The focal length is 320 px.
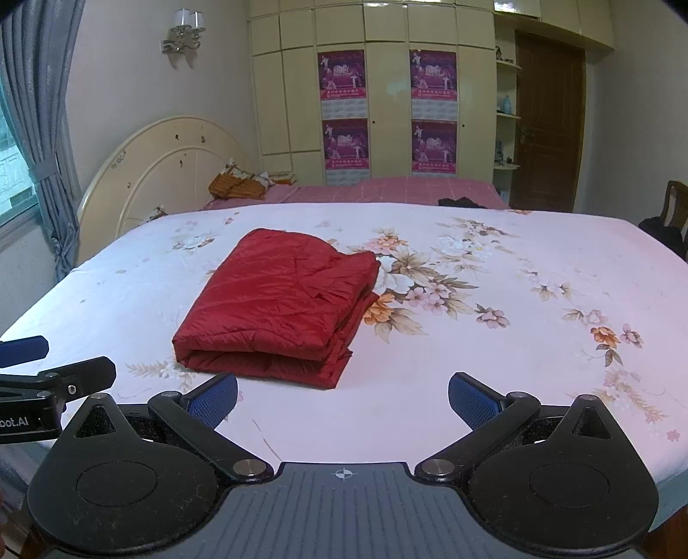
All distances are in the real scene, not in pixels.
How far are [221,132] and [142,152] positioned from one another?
80.8 centimetres

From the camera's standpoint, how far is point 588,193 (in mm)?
2558

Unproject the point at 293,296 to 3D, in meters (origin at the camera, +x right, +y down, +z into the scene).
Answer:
(-0.064, -0.006, 0.396)

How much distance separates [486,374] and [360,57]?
2.648 m

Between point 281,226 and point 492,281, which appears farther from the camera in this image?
point 281,226

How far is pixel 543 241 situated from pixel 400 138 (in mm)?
2115

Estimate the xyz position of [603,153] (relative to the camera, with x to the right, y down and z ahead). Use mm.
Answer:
(2512, -1448, 2149)

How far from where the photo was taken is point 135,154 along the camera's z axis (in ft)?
3.893

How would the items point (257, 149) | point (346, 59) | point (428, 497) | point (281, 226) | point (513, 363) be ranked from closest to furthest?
point (428, 497)
point (513, 363)
point (281, 226)
point (346, 59)
point (257, 149)

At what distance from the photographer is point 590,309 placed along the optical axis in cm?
45.2

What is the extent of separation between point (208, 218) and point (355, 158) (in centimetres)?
199.5

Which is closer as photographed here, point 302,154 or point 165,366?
point 165,366

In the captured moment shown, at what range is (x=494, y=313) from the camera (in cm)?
46.4

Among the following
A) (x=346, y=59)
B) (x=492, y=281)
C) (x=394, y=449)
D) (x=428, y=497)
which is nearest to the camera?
(x=428, y=497)

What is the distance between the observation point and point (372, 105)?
2287mm

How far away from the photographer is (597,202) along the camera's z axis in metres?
2.415

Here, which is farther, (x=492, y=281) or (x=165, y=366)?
(x=492, y=281)

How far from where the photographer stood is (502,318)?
45.2 centimetres

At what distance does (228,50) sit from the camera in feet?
5.832

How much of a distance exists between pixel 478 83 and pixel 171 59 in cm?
224.0

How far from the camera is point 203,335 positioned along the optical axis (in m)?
0.355

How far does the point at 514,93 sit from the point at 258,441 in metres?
3.305

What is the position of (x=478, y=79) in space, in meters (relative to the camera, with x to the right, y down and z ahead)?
(1.068, -1.789, 1.988)
